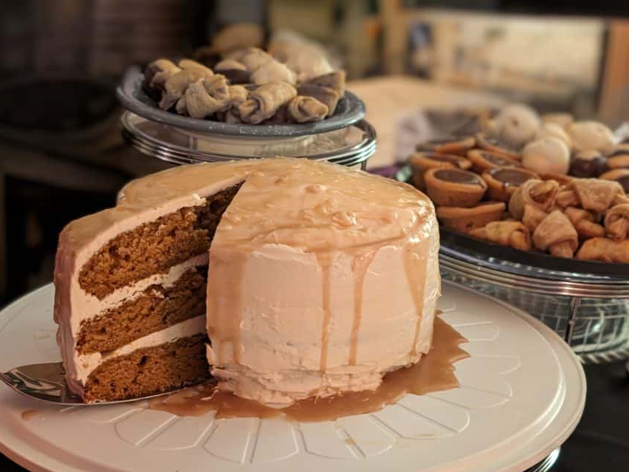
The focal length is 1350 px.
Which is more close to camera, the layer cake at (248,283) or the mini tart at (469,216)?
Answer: The layer cake
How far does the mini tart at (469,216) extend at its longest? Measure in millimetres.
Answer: ~46 mm
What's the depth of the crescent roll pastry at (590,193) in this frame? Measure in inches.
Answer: ~35.6 in
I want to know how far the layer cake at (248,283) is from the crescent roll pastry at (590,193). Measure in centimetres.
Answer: ~27.3 cm
